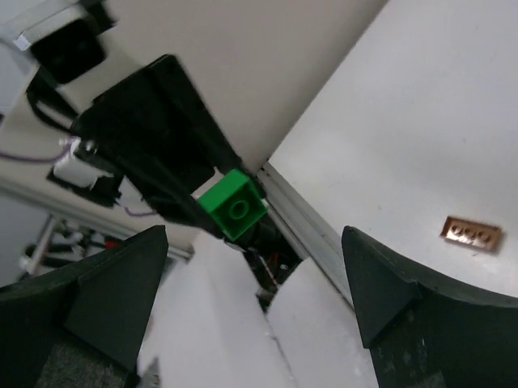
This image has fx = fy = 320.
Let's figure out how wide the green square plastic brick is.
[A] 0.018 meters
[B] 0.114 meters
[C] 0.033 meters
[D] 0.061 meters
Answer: C
